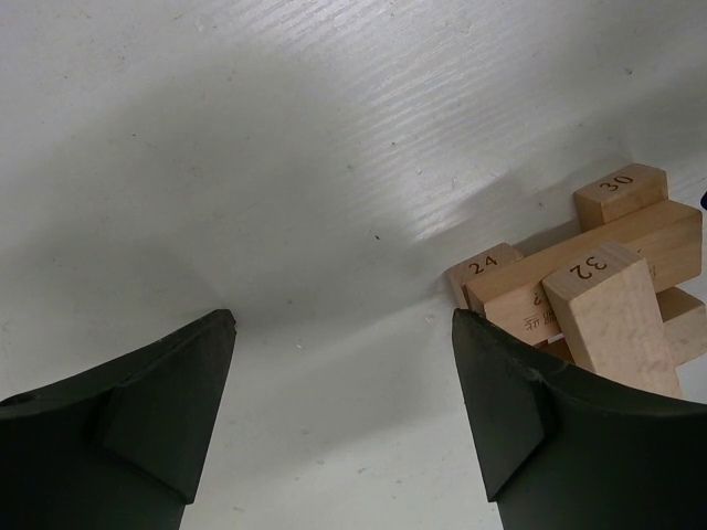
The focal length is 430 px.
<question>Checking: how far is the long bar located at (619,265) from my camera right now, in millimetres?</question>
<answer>I'd estimate 118 millimetres.</answer>
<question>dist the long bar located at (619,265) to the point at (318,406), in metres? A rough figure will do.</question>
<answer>~0.12 metres</answer>
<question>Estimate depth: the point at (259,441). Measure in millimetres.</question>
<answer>174 millimetres.</answer>
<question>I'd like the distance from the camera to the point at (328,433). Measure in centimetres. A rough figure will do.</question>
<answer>Somewhere near 18 centimetres.</answer>
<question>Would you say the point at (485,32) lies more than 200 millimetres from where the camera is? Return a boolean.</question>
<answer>False</answer>
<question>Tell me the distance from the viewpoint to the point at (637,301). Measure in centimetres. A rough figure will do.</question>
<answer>That's 12 centimetres.</answer>
